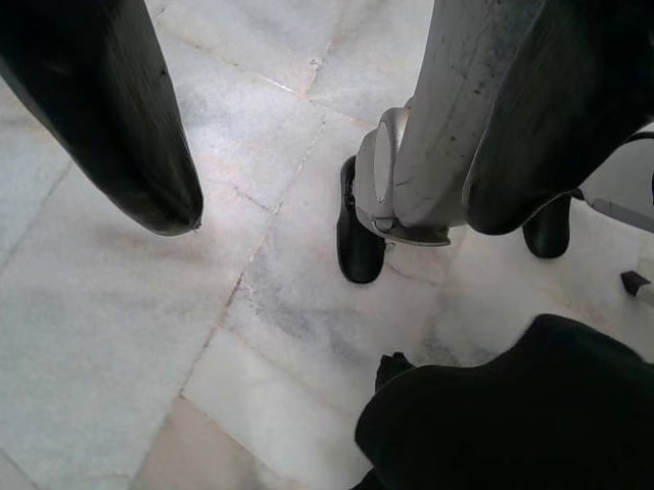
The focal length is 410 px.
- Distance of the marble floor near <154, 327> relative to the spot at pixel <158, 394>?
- 9.6 centimetres
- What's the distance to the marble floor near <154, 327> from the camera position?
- 58.1 centimetres
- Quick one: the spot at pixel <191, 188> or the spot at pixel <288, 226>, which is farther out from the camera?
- the spot at pixel <288, 226>
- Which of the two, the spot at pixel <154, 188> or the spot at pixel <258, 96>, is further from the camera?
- the spot at pixel <258, 96>
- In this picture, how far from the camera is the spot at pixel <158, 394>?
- 57.1 centimetres
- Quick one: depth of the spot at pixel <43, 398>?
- 57.4 centimetres
